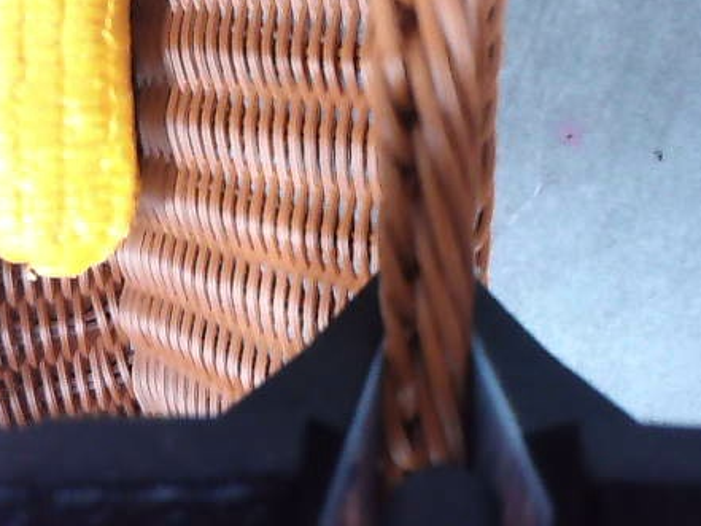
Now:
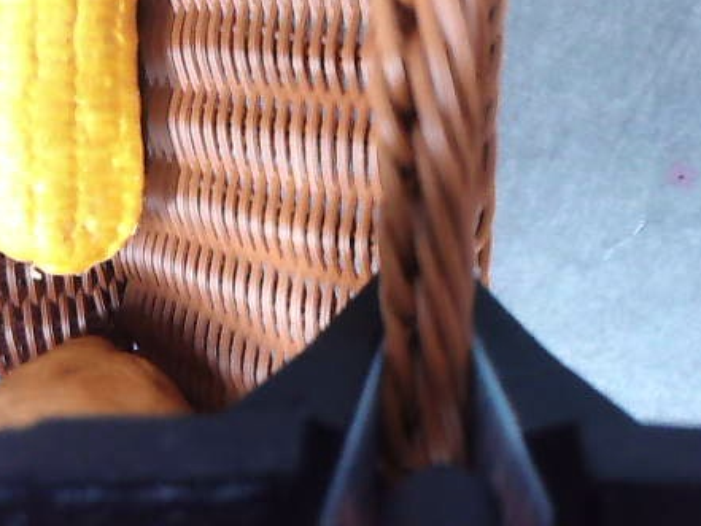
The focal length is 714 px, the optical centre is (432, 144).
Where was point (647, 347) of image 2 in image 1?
[561, 304]
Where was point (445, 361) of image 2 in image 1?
moved
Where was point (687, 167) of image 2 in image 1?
[574, 126]
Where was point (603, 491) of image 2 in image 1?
on the gripper
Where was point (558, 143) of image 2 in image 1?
hidden
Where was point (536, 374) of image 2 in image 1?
on the gripper
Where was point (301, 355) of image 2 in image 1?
on the gripper
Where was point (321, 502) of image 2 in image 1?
on the gripper
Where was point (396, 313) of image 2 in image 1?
on the gripper
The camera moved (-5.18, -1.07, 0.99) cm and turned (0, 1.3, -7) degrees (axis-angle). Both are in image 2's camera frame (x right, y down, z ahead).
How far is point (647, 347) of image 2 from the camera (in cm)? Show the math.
In image 1: (561, 304)
Lens distortion: small
Corrected for the turn = (561, 304) rotated by (0, -1.3, 7) degrees = (524, 317)
Disparity in x = 524 − 647 = -123 px
Pixels from centre = 524 − 432 = 92 px
Depth = (focal length × move right − pixels from centre × move ahead) / disparity = (714 × (-5.18) − 92 × 0.99) / (-123) = (-3698.52 − 91.08) / (-123) = -3789.6 / (-123) = 30.8 cm
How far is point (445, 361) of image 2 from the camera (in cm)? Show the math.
In image 1: it moved, so can't triangulate
Depth by eye ≈ 10.0 cm
